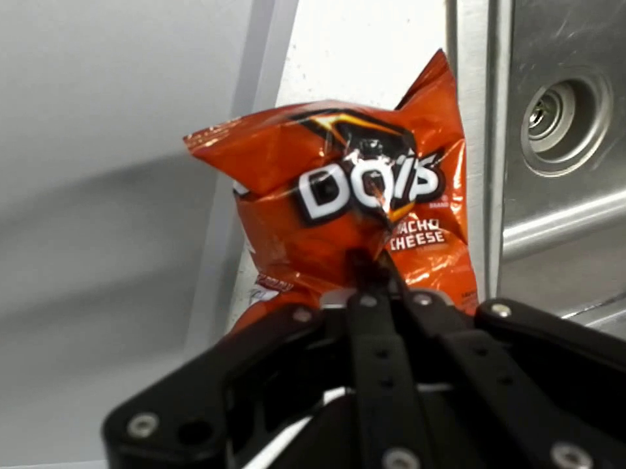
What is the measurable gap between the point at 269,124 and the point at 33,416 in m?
0.276

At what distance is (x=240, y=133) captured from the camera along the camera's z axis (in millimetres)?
143

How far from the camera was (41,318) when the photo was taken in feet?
0.898

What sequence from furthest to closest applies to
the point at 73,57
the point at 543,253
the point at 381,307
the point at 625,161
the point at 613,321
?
1. the point at 625,161
2. the point at 543,253
3. the point at 613,321
4. the point at 73,57
5. the point at 381,307

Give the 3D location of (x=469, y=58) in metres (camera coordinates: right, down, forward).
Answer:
(0.097, -0.110, 0.303)

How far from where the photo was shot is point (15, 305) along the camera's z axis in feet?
0.871

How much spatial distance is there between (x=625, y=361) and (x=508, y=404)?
38mm

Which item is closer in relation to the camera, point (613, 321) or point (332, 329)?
point (332, 329)

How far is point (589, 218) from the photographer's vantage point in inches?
21.81

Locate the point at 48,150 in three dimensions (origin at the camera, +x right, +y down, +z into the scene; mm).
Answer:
(-137, -44, 238)

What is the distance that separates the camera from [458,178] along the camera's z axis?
0.164 m

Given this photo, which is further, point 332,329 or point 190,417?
point 332,329

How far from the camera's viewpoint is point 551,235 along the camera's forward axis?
0.536 m

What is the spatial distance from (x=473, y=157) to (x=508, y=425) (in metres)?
0.281

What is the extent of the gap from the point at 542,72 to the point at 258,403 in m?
0.401

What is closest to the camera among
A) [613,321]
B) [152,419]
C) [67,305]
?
[152,419]

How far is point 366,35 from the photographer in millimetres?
276

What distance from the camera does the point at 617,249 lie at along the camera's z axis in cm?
52.3

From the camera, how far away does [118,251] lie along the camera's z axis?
273mm

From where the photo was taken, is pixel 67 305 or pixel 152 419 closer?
pixel 152 419

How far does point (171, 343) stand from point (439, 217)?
21.7 cm

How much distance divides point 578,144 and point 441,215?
46.8 centimetres

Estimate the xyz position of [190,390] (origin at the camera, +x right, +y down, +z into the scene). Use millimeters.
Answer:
(-24, 30, 91)
